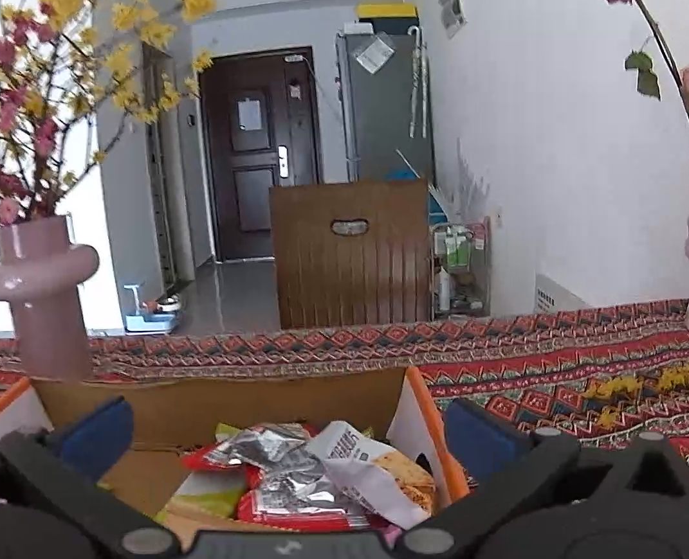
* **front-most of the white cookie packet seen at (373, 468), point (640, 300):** The white cookie packet seen at (373, 468)
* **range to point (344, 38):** 276.8 cm
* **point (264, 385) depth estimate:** 34.8 cm
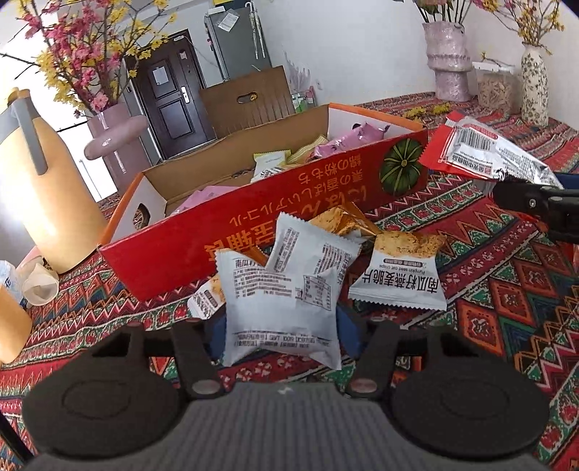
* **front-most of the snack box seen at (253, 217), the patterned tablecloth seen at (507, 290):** The patterned tablecloth
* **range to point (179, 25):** 304.1 cm
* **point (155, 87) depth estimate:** 359.0 cm
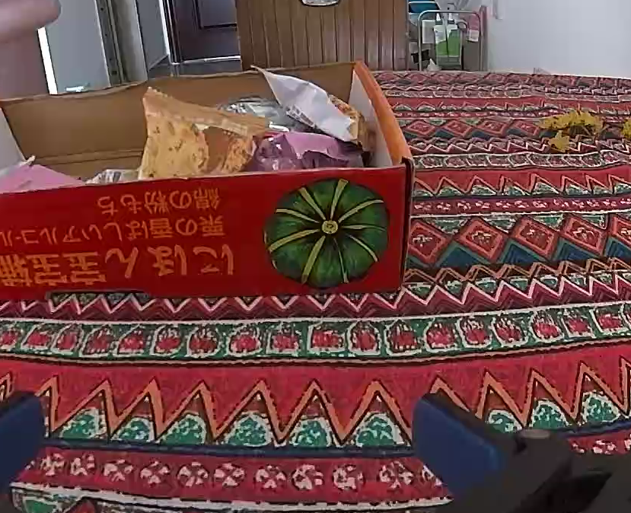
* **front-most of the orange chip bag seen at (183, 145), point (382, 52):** The orange chip bag seen at (183, 145)
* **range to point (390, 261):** 27.4 cm
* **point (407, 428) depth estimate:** 20.7 cm
